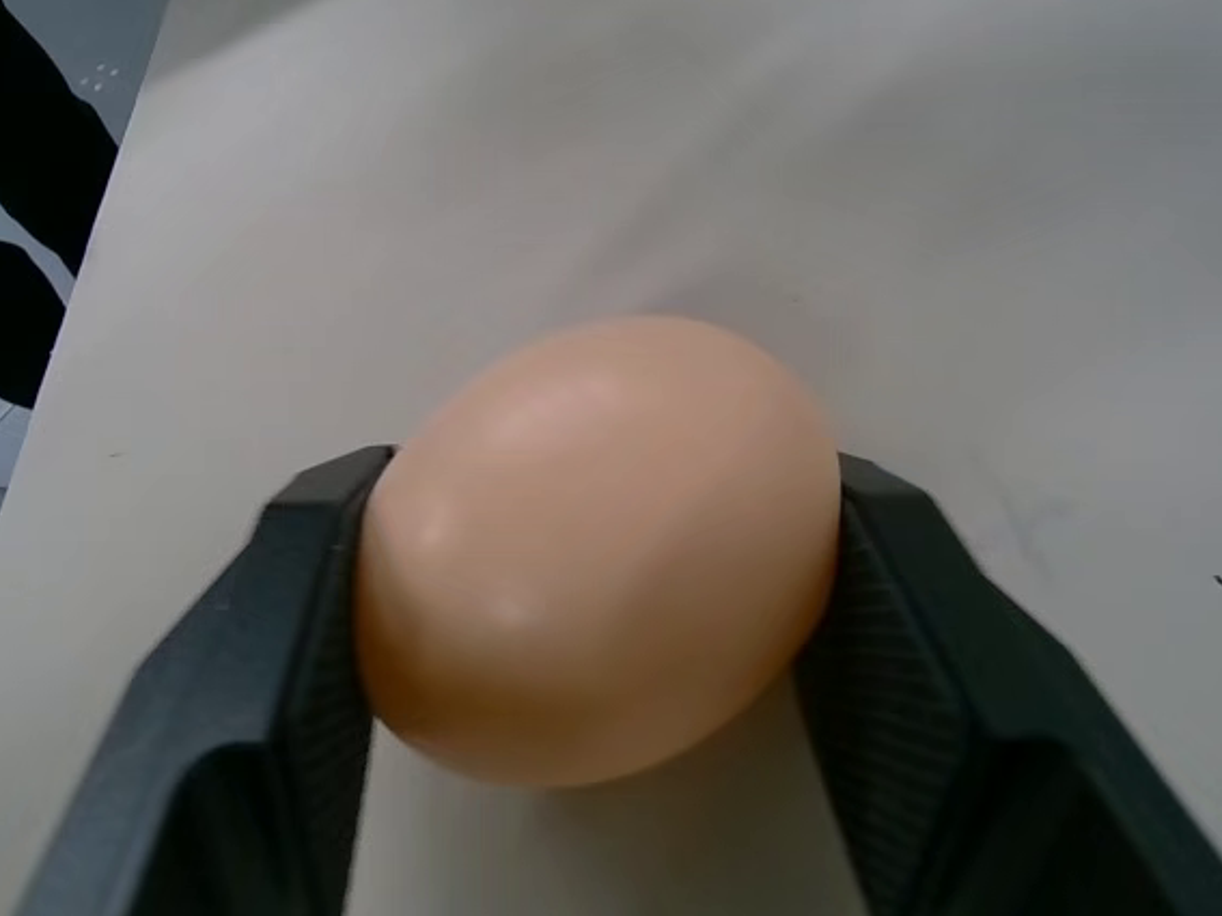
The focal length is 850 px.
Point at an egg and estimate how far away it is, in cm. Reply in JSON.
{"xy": [600, 542], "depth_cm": 6.8}
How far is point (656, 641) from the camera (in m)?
0.07
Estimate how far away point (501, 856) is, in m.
0.08
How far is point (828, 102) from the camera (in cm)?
12.8
